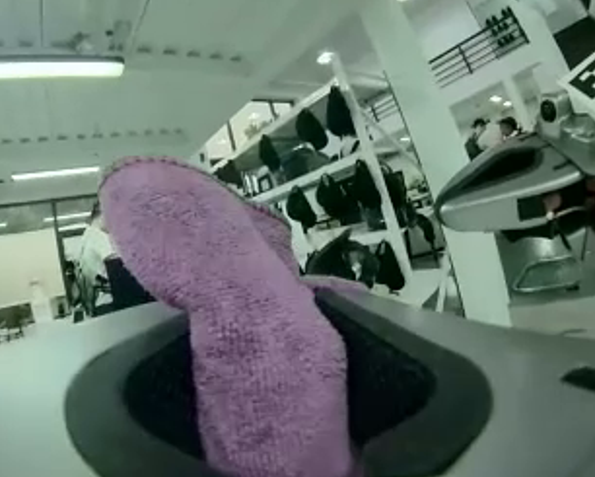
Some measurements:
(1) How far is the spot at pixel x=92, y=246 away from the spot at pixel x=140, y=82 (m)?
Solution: 1.648 meters
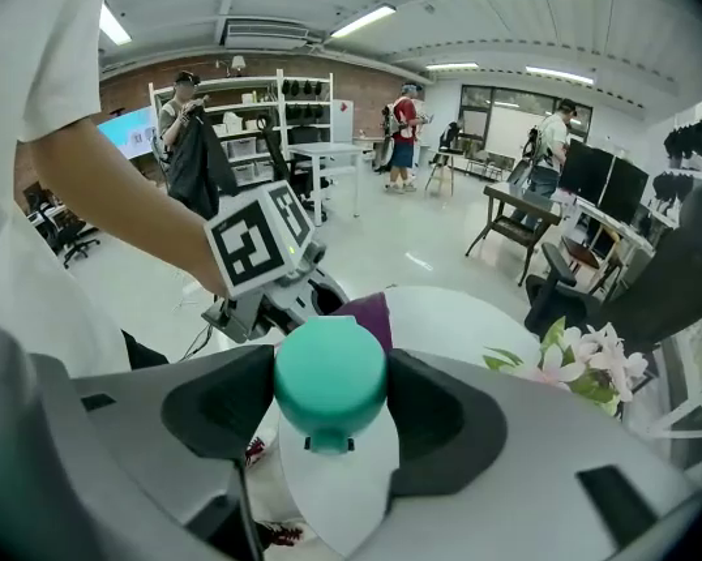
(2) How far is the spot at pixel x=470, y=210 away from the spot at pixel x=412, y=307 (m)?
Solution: 2.826 meters
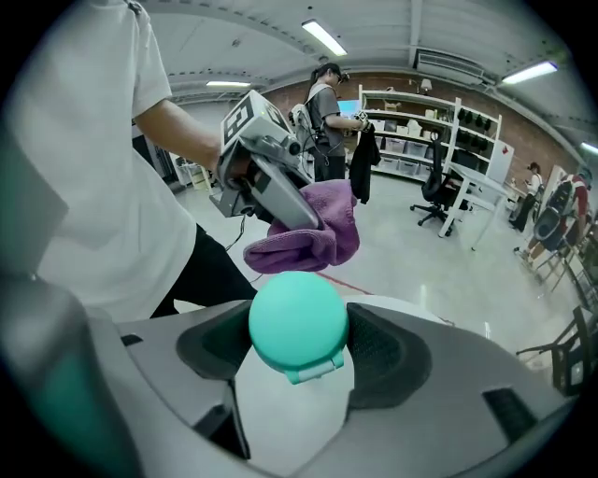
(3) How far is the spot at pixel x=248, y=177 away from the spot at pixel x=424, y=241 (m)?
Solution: 1.799 meters
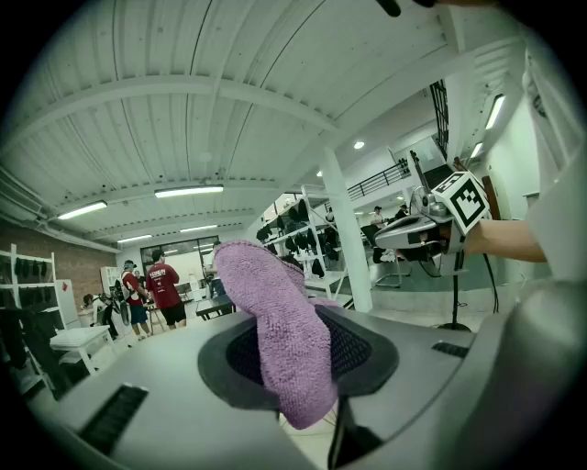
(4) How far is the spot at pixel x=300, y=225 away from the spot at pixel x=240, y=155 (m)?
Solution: 1.568 meters
